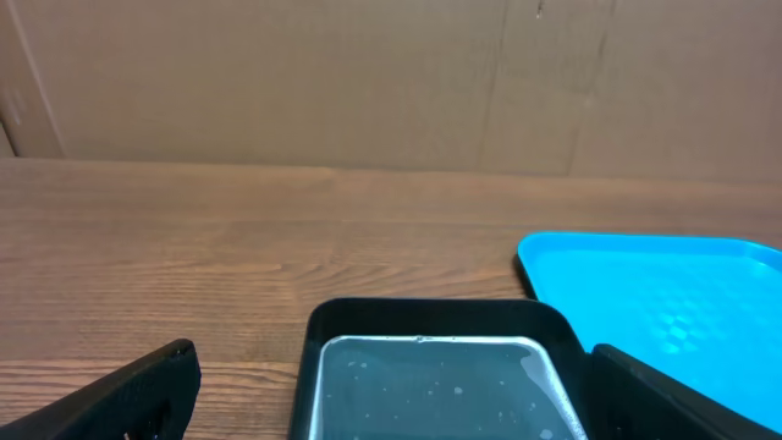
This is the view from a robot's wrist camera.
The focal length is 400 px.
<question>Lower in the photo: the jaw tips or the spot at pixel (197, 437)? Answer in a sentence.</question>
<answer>The spot at pixel (197, 437) is lower in the photo.</answer>
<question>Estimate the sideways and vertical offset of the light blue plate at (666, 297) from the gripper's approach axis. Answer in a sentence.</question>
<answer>The gripper should go 10.3 inches to the right and 6.2 inches down.</answer>
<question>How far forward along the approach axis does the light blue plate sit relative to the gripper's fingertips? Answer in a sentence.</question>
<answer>The axial distance from the jaws to the light blue plate is 9.2 inches.</answer>
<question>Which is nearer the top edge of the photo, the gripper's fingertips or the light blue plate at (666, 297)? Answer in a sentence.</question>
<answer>The light blue plate at (666, 297) is closer to the top edge than the gripper's fingertips.</answer>
